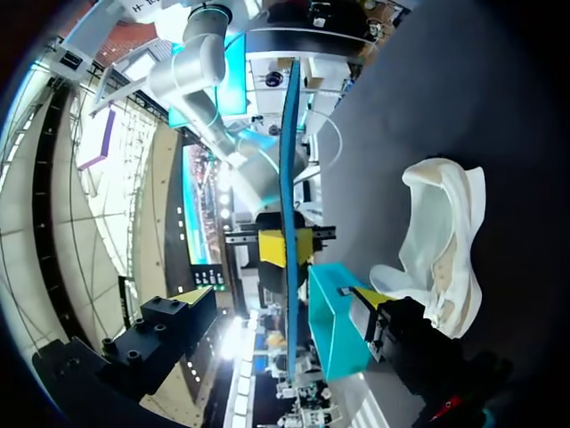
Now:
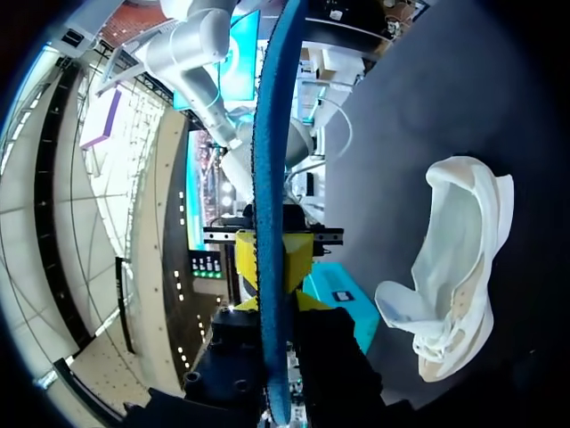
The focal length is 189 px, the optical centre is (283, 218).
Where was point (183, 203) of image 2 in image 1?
[182, 218]
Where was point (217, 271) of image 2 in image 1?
[221, 284]
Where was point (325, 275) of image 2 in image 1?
[328, 275]
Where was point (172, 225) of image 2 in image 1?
[172, 240]
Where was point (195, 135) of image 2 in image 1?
[189, 150]
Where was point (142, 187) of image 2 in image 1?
[139, 205]
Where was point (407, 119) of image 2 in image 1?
[389, 127]
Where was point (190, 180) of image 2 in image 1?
[187, 195]
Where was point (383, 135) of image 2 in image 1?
[369, 142]
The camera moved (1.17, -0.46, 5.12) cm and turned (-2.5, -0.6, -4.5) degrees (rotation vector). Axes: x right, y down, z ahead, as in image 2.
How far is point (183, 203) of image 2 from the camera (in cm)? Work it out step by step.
Same point in image 1: (182, 218)
Lens distortion: too large to triangulate
Depth ≈ 568.4 cm
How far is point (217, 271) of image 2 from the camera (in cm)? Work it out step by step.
Same point in image 1: (221, 284)
Lens distortion: small
Without the rotation = (221, 284) rotated by (2.5, 0.6, 4.5) degrees = (219, 270)
Parallax in x = 219 - 217 = 2 px, too small to triangulate
Depth ≈ 615.0 cm
